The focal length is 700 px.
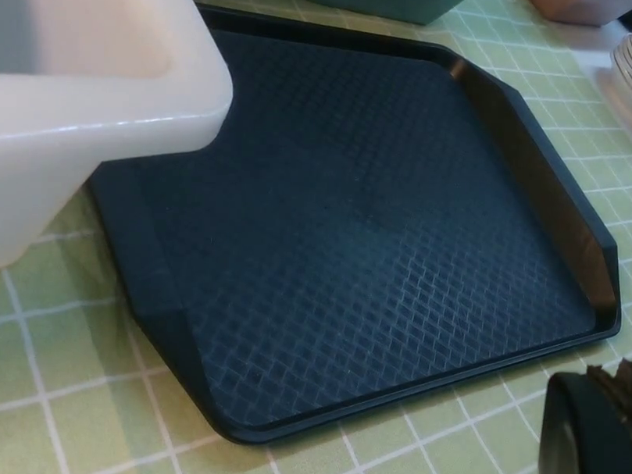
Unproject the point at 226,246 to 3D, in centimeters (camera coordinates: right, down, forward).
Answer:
(-5.3, 0.6, 41.5)

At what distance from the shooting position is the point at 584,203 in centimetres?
59.2

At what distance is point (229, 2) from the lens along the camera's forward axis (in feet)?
1.84

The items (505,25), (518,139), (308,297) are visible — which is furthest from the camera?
(505,25)

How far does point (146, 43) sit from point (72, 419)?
0.17 metres

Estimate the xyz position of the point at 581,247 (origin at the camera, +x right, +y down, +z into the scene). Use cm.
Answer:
(22.0, 0.8, 57.7)

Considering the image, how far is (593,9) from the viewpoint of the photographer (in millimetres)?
889

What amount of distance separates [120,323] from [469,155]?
1.189 feet

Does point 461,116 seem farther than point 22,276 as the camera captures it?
Yes

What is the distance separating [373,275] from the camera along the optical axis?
464 mm

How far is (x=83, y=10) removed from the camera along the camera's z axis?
0.945 ft

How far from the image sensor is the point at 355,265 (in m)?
0.46

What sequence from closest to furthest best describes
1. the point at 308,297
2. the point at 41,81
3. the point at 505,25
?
the point at 41,81 < the point at 308,297 < the point at 505,25

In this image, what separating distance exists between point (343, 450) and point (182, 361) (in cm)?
10.5

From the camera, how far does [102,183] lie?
1.181 ft

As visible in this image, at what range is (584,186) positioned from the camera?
692mm

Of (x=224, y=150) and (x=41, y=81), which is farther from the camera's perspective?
(x=224, y=150)

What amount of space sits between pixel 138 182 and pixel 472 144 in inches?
12.81

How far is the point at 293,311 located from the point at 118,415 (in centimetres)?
12.1

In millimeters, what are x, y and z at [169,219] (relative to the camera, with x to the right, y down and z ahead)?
(-83, -10, 406)

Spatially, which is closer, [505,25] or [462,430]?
[462,430]

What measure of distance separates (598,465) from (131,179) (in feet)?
1.06

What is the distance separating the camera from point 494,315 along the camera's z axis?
1.647 feet
